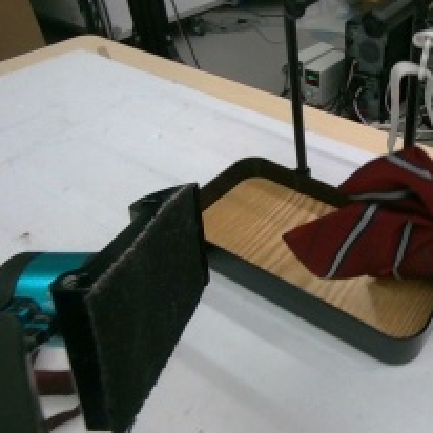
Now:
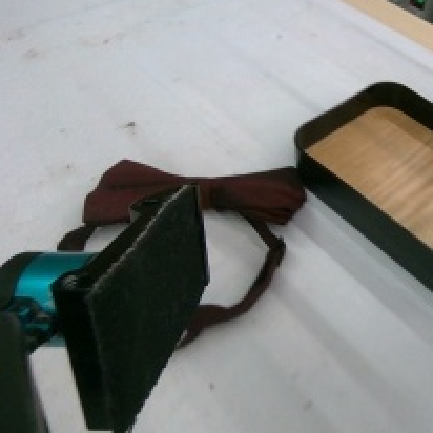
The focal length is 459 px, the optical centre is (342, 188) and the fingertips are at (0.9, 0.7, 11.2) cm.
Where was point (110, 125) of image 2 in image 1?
[5, 239]
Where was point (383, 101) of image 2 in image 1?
[249, 174]
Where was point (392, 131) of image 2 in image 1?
[259, 196]
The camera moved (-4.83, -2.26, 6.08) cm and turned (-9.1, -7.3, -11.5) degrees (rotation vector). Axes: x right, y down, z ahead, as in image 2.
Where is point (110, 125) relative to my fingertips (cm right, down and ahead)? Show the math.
Match in image 1: (5, 239)
Lens distortion: small, but the shift is too small to rely on once the turn is undone
Estimated depth ≈ 31.5 cm
Right of the camera = (x - centre x) · depth / focal length = (110 - 342) · 31.5 / 459 = -15.9 cm
Down from the camera = (y - centre y) · depth / focal length = (125 - 188) · 31.5 / 459 = -4.3 cm
Offset = (right, down, depth) - fingertips = (-15.9, -4.3, 31.5) - (0.9, 0.7, 11.2) = (-16.8, -5.0, 20.3) cm
Between the fingers? no
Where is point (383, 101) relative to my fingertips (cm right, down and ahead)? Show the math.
Match in image 1: (249, 174)
Lens distortion: small
Without the rotation = (249, 174) rotated by (9.1, 7.3, 11.5) degrees = (319, 89)
Disparity in x = 319 - 383 = -64 px
Pixels from centre = 319 - 342 = -23 px
Depth = (focal length · move right - pixels from centre · move ahead) / disparity = (459 · (-4.83) - (-23) · 6.08) / (-64) = (-2216.97 - (-139.84)) / (-64) = -2077.13 / (-64) = 32.5 cm
Right of the camera = (x - centre x) · depth / focal length = (383 - 342) · 32.5 / 459 = 2.9 cm
Down from the camera = (y - centre y) · depth / focal length = (101 - 188) · 32.5 / 459 = -6.2 cm
Offset = (right, down, depth) - fingertips = (2.9, -6.2, 32.5) - (0.9, 0.7, 11.2) = (2.0, -6.9, 21.3) cm
Between the fingers? no
